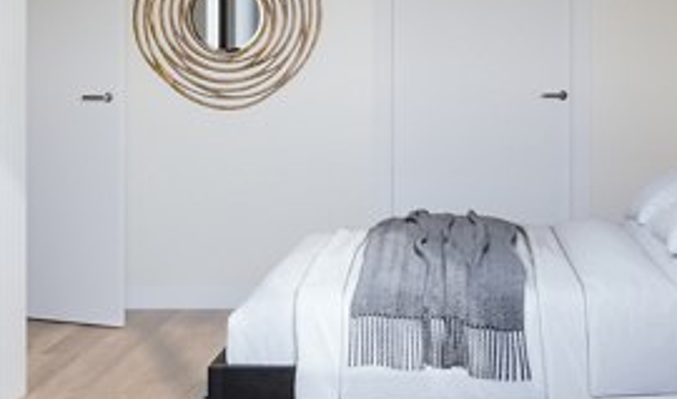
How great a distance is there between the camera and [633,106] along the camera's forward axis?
19.2 ft

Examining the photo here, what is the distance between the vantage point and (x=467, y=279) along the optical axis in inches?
133

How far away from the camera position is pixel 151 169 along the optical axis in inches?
239

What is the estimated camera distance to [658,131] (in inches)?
230

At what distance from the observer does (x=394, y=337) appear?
128 inches

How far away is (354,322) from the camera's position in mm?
3285

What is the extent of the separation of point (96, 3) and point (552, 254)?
2781 millimetres

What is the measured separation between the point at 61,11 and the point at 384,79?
1.48 meters

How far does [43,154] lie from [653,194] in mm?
2802

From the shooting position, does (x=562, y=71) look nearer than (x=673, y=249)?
No

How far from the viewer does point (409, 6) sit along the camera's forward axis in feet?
19.4

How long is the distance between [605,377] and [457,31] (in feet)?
9.77

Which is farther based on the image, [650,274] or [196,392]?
[196,392]

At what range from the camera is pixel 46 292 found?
5898mm

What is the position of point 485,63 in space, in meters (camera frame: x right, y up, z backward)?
(0.68, 0.63, -5.90)

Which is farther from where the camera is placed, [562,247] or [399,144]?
[399,144]

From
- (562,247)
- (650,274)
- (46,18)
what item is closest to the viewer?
(650,274)

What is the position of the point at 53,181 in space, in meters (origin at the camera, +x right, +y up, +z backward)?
(-1.26, 0.08, -5.90)

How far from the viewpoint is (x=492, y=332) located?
10.6 feet

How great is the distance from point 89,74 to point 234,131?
0.70m

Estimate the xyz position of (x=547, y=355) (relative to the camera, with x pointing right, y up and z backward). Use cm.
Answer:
(52, -39, -321)

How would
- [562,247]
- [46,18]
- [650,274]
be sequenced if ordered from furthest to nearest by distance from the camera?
[46,18], [562,247], [650,274]

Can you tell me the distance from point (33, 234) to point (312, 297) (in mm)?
2870
